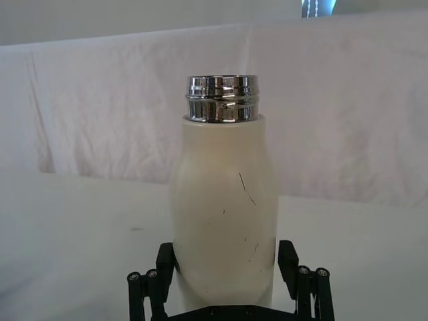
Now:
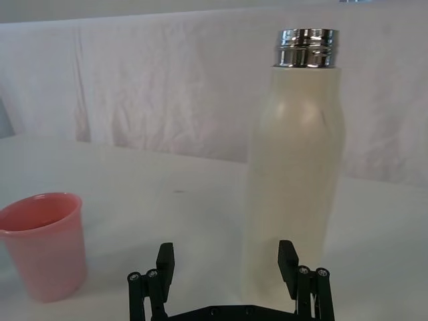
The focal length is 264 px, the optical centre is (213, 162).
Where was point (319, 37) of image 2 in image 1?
[233, 87]
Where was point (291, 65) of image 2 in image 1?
[204, 119]
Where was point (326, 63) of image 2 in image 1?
[245, 116]
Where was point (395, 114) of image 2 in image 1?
[361, 129]
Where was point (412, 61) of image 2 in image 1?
[372, 76]
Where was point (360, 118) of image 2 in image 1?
[327, 134]
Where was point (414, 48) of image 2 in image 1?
[373, 63]
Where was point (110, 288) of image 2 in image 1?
out of view
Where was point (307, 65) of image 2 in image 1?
[223, 120]
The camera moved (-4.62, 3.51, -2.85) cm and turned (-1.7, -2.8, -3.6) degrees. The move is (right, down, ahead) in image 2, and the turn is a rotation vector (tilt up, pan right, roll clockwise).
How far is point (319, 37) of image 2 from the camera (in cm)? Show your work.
Same point in image 1: (233, 87)
Lens distortion: small
With the camera's turn undone = (233, 87) rotated by (1.7, 2.8, 3.6) degrees = (251, 80)
Shift in x = 251 − 319 = -68 px
Pixels from centre = 251 − 213 = 38 px
Depth = (focal length × move right − pixels from centre × move ahead) / shift = (264 × (-4.62) − 38 × (-2.85)) / (-68) = (-1219.68 − (-108.3)) / (-68) = -1111.38 / (-68) = 16.3 cm
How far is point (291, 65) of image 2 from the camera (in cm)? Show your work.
Same point in image 1: (204, 119)
Lens distortion: small
With the camera's turn undone = (204, 119) rotated by (1.7, 2.8, 3.6) degrees = (220, 111)
Shift in x = 220 − 291 = -71 px
Pixels from centre = 220 − 213 = 7 px
Depth = (focal length × move right − pixels from centre × move ahead) / shift = (264 × (-4.62) − 7 × (-2.85)) / (-71) = (-1219.68 − (-19.95)) / (-71) = -1199.73 / (-71) = 16.9 cm
